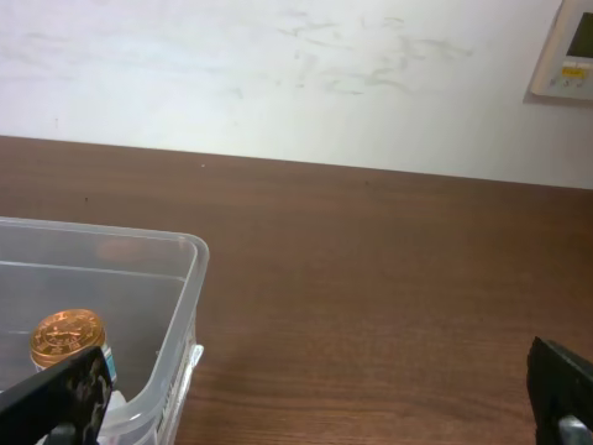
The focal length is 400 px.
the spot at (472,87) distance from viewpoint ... 56.3 cm.
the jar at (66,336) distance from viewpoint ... 23.6 cm.
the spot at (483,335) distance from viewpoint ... 34.9 cm.
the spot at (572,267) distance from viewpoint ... 45.3 cm.
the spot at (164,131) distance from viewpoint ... 60.1 cm.
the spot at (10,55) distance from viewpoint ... 54.6 cm.
